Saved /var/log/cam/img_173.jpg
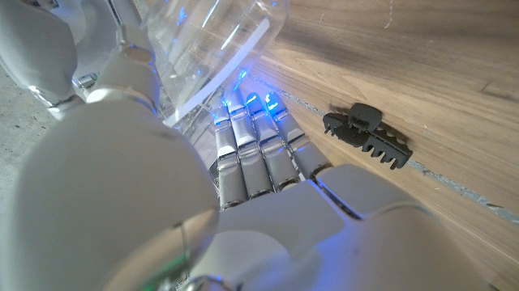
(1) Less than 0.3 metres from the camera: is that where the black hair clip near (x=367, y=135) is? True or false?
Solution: true
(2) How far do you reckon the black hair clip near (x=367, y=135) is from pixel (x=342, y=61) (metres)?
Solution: Around 0.082 metres.
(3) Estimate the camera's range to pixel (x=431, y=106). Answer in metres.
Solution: Depth: 0.154 metres.
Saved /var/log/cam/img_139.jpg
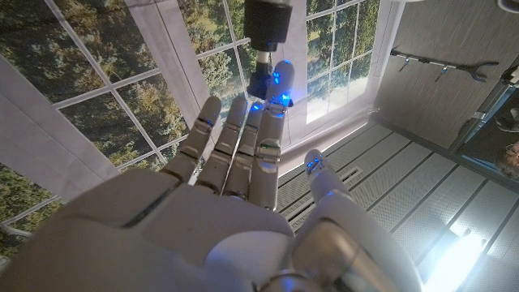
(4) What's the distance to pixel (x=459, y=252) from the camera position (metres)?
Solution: Close to 1.185 metres.
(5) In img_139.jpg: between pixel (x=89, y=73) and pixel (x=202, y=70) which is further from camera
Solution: Pixel (x=202, y=70), by depth.
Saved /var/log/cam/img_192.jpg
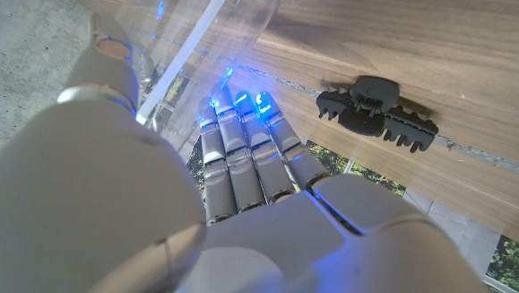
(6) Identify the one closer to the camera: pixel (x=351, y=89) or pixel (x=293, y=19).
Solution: Pixel (x=293, y=19), I think.
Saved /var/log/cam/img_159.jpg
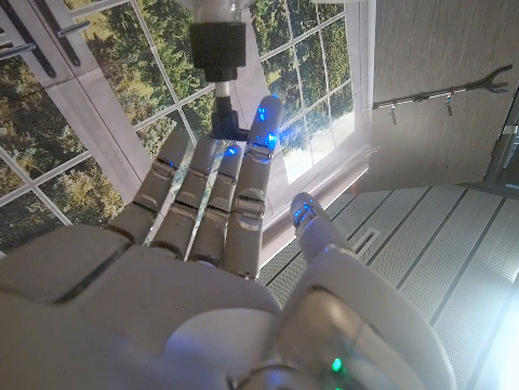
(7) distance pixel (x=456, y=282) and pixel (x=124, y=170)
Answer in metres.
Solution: They're about 1.666 metres apart.
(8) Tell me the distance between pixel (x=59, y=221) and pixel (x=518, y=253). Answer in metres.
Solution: The distance is about 2.090 metres.
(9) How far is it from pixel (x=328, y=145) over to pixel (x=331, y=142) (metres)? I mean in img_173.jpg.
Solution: Somewhere around 0.031 metres.
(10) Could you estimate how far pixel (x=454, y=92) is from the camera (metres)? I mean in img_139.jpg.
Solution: About 1.488 metres from the camera.
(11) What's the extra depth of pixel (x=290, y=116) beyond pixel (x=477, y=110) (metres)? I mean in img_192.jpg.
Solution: About 0.268 metres further away.
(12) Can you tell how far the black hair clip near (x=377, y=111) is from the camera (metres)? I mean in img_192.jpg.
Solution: It's 0.183 metres away.
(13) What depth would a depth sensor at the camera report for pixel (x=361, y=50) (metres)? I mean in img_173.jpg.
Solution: The depth is 0.162 metres.
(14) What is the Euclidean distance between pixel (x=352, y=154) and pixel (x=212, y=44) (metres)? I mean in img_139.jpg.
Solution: Straight line: 1.682 metres.
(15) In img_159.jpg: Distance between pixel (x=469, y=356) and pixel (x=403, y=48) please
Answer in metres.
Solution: Close to 1.677 metres.
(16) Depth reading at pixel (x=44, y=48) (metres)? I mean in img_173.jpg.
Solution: 0.135 metres, roughly.
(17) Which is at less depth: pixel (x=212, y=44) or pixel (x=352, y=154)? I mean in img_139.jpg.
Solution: I'd say pixel (x=212, y=44).
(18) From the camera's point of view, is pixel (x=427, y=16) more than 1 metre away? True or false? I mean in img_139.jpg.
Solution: true
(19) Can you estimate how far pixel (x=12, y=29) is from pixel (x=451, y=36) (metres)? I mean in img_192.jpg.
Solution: approx 0.878 metres
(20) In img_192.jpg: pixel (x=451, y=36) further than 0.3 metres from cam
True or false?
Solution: false
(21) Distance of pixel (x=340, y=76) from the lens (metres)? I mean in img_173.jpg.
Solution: Depth: 0.208 metres.
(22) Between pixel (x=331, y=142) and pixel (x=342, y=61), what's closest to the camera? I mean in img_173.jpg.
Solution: Pixel (x=342, y=61) is in front.
